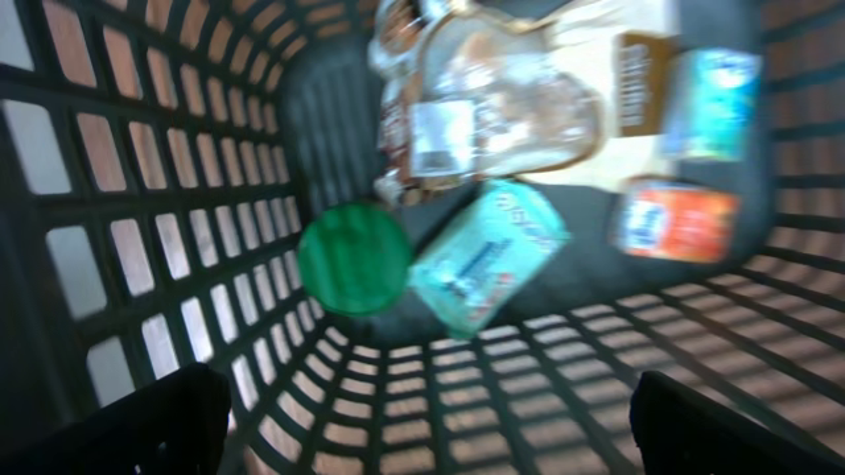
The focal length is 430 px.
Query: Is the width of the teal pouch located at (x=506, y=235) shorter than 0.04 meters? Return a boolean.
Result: False
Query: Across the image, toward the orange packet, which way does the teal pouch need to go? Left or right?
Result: Right.
